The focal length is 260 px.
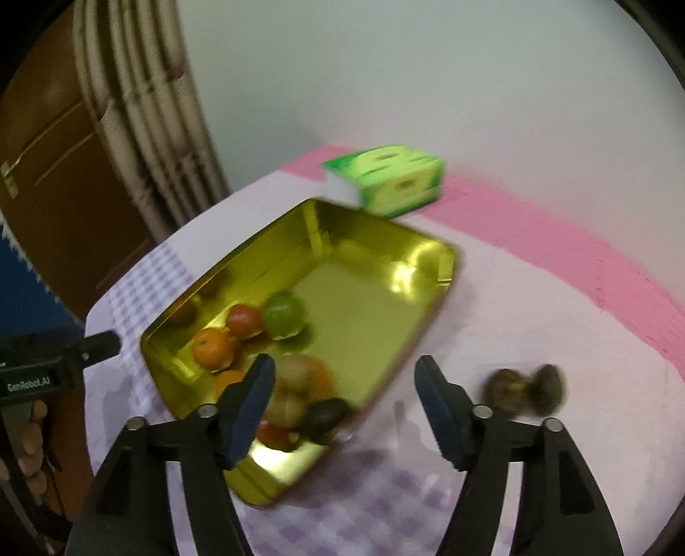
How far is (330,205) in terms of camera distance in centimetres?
26.8

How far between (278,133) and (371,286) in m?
0.596

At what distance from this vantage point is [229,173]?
0.955 metres

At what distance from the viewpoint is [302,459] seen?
15.3 centimetres

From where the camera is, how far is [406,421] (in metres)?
0.165

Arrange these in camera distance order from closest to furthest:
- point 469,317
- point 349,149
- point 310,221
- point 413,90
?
1. point 469,317
2. point 310,221
3. point 413,90
4. point 349,149

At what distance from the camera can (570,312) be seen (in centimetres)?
19.6

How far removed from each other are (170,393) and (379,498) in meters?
0.168

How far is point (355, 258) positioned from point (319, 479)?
207mm

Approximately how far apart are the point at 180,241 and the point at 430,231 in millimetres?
357

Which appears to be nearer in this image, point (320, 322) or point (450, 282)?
point (450, 282)

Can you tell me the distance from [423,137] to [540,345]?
36.9cm

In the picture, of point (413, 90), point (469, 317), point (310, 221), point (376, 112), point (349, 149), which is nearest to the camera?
point (469, 317)

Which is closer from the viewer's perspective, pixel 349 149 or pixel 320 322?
pixel 320 322

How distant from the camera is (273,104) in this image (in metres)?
0.540

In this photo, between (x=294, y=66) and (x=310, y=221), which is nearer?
(x=310, y=221)

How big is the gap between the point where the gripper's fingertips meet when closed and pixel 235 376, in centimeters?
9.0

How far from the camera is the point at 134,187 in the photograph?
0.709m

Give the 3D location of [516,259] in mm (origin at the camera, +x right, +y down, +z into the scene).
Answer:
(197, -35, 251)

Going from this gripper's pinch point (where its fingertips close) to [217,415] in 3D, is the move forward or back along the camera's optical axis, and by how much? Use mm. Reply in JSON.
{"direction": "back", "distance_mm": 60}

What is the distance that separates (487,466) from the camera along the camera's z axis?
48mm

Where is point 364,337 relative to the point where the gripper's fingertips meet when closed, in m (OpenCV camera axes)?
(0.016, 0.002, 0.084)

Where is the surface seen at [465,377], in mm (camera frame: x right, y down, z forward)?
(93, 66, 179)

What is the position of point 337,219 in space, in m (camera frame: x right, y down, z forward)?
(-0.006, -0.076, 0.277)

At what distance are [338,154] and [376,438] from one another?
0.501 metres

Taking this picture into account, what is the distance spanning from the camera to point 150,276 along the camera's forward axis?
0.997ft

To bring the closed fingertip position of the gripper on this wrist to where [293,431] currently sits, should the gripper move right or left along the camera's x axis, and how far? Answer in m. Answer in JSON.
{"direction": "left", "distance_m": 0.033}
